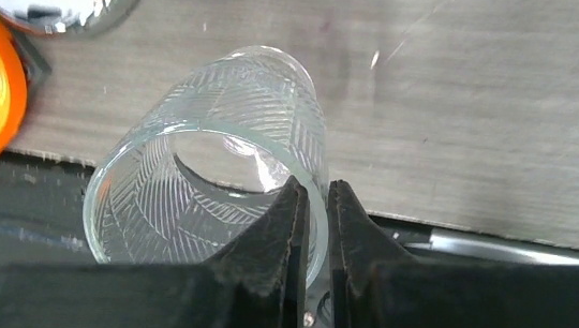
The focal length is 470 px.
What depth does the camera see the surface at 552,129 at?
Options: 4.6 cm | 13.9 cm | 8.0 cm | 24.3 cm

24.3 cm

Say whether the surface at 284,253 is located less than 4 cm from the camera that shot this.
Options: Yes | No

No

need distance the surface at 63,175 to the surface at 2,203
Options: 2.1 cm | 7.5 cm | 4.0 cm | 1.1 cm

7.5 cm

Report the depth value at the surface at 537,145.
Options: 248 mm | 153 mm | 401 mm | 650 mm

248 mm

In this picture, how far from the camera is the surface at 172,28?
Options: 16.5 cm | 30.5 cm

30.5 cm

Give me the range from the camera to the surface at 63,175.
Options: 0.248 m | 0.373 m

0.373 m

